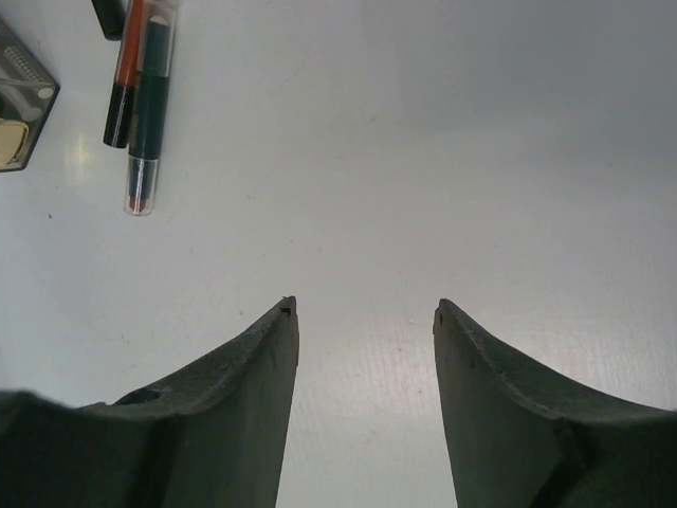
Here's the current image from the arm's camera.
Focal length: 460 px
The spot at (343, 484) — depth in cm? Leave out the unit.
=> 28.1
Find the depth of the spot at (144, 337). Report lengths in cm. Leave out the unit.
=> 32.9
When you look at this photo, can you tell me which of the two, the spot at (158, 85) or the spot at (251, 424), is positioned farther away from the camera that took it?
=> spot at (158, 85)
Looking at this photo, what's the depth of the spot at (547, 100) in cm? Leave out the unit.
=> 18.4
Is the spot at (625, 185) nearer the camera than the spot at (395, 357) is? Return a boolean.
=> true
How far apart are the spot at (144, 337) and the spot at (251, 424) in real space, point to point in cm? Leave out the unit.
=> 26.9
